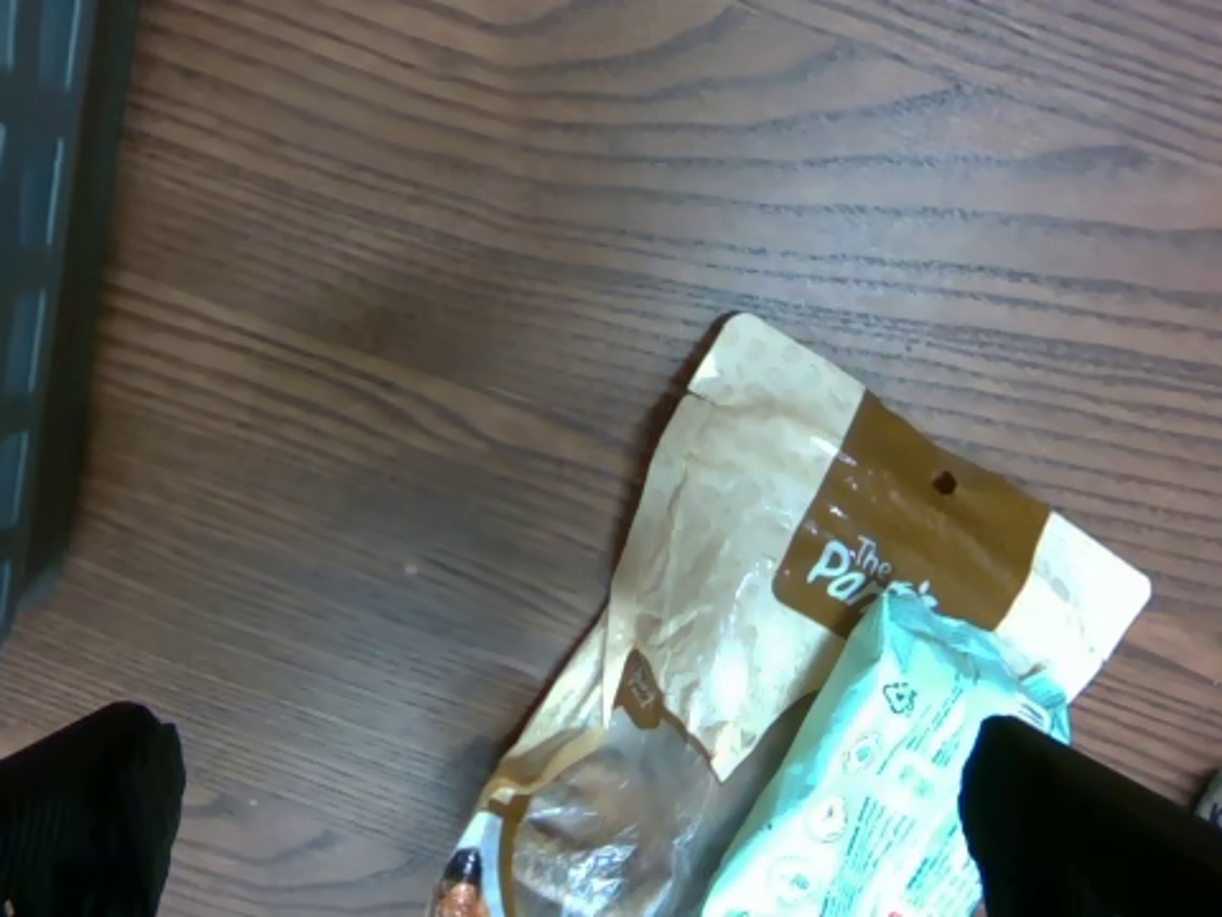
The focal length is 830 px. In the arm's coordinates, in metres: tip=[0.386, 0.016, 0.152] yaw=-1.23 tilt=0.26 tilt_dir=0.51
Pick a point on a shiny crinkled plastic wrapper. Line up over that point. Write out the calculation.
Shiny crinkled plastic wrapper: pixel (808, 508)
Where the gripper would land: (580, 471)
Gap right in the picture ≈ 0.062 m
Gap up in the picture ≈ -0.003 m
Picture right, in the arm's axes = (cos(yaw), sin(yaw)) = (cos(-1.23), sin(-1.23)) = (0.334, -0.942)
Picture up, in the arm's axes = (-sin(yaw), cos(yaw)) = (0.942, 0.334)
Move = gap right · picture right + gap up · picture up = 0.062 · (0.334, -0.942) + (-0.003) · (0.942, 0.334) = (0.018, -0.059) m
Target = tip + move = (0.386, 0.016) + (0.018, -0.059) = (0.404, -0.043) m
Distance to move = √(0.018² + (-0.059)²) = 0.062 m
Lined up before moving (within 0.02 m)? 0.062 ≥ 0.02, so no
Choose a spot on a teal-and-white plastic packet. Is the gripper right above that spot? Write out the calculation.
Teal-and-white plastic packet: pixel (849, 841)
Where the gripper would land: (580, 471)
Gap right in the picture ≈ 0.072 m
Gap up in the picture ≈ -0.086 m
Picture right, in the arm's axes = (cos(yaw), sin(yaw)) = (cos(-1.23), sin(-1.23)) = (0.334, -0.942)
Picture up, in the arm's axes = (-sin(yaw), cos(yaw)) = (0.942, 0.334)
Move = gap right · picture right + gap up · picture up = 0.072 · (0.334, -0.942) + (-0.086) · (0.942, 0.334) = (-0.057, -0.097) m
Target = tip + move = (0.386, 0.016) + (-0.057, -0.097) = (0.329, -0.081) m
Distance to move = √((-0.057)² + (-0.097)²) = 0.113 m
Lined up (within 0.02 m)? 0.113 ≥ 0.02, so no
